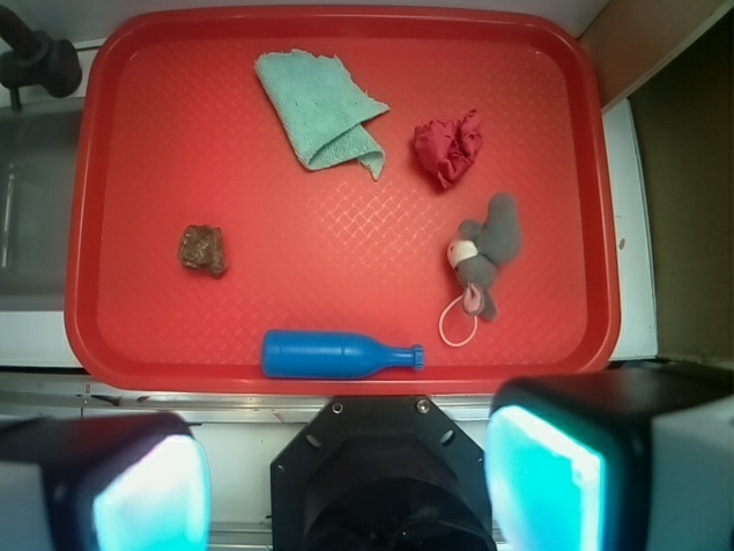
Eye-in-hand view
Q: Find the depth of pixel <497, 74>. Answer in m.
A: Depth: 0.315 m.
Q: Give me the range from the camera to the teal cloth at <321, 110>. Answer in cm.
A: I'd say 29.2 cm.
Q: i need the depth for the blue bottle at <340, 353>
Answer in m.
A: About 0.258 m from the camera.
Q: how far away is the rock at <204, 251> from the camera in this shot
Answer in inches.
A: 10.1 in from the camera.
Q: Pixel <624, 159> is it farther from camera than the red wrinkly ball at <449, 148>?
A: Yep
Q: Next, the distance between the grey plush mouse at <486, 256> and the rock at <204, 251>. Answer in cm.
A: It comes to 19.4 cm.
